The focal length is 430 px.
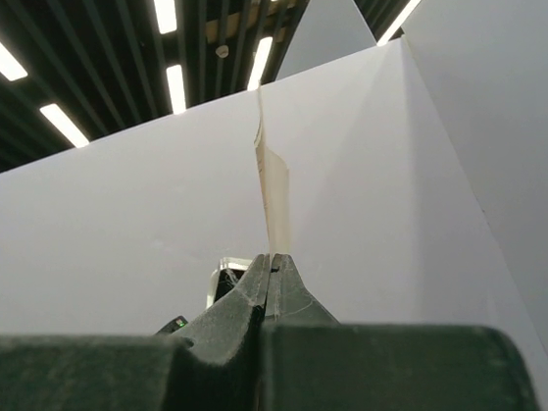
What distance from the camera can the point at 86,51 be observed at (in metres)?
2.678

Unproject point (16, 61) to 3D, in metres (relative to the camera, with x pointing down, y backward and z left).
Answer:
(-0.801, -2.429, 1.432)

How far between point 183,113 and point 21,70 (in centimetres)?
215.8

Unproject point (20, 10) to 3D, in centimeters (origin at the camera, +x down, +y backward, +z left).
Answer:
(-95.7, -214.4, 124.4)

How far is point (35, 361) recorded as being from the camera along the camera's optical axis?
3.3 cm

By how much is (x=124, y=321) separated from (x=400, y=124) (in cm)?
69.5

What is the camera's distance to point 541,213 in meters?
0.785

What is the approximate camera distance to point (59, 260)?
2.587 feet

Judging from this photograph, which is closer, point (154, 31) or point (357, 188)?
point (357, 188)

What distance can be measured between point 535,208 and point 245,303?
866 millimetres

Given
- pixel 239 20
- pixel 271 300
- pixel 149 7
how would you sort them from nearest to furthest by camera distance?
pixel 271 300
pixel 149 7
pixel 239 20

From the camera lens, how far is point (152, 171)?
0.838m

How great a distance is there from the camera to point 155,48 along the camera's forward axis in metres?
2.995

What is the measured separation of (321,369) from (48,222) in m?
0.871

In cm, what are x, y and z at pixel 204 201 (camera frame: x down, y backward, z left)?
(-0.7, -84.2, 13.5)

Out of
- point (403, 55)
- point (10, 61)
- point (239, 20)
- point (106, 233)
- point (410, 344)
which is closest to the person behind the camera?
point (410, 344)

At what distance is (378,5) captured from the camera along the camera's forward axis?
3227 millimetres

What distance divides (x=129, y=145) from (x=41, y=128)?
283.9cm

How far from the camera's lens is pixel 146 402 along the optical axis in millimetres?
31

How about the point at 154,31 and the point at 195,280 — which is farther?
the point at 154,31

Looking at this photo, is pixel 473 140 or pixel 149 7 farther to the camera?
pixel 149 7

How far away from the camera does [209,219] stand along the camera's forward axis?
2.749ft

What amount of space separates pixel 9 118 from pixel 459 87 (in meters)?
3.046
